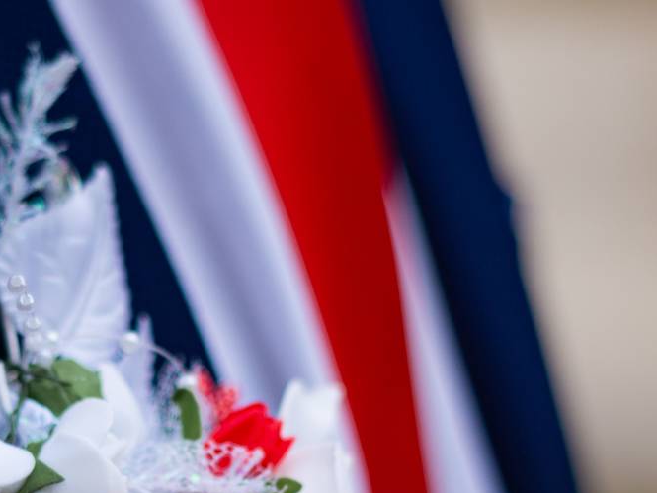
Q1. distance the white flower petal seen at (x=71, y=271) and the white feather sprig seen at (x=20, y=152)
(Unit: mm)
A1. 22 mm

Q2. please estimate depth for the white flower petal seen at (x=71, y=271)
(Unit: mm)
A2. 341 mm

